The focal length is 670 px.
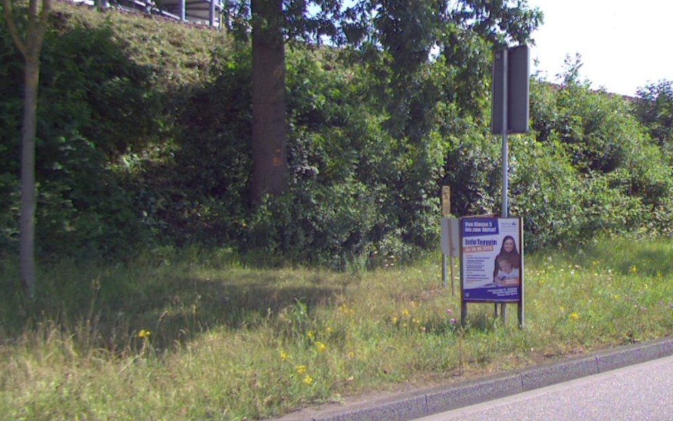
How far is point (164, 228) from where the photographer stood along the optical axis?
494 inches

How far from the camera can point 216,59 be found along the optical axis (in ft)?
54.9

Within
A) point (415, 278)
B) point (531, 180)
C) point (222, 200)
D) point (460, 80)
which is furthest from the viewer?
point (531, 180)

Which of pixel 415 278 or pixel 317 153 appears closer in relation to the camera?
pixel 415 278

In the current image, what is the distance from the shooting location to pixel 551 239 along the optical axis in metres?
14.5

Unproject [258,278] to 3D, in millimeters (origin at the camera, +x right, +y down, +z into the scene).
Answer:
(-1078, 932, 9901)

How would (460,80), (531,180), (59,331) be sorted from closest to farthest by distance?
(59,331) < (460,80) < (531,180)

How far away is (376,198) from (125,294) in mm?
6700

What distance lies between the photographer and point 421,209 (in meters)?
13.8

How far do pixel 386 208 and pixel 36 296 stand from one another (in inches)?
280

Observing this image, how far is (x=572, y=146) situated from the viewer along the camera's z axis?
761 inches

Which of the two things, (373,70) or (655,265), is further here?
(655,265)

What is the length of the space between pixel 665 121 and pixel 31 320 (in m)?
23.1

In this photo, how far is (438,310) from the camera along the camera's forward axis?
25.4ft

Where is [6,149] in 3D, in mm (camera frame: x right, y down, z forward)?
(-4972, -907, 11343)

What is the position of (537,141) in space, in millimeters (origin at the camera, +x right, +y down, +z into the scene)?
(5680, -1871, 18395)

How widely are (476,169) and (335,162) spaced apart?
308cm

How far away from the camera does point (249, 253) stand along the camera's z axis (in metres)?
11.5

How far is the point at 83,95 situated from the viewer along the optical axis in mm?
15146

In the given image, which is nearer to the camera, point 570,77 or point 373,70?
point 373,70

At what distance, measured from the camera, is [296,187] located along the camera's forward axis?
12971 millimetres

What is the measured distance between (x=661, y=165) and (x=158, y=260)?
14.3m

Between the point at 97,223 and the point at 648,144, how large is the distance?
15071 mm
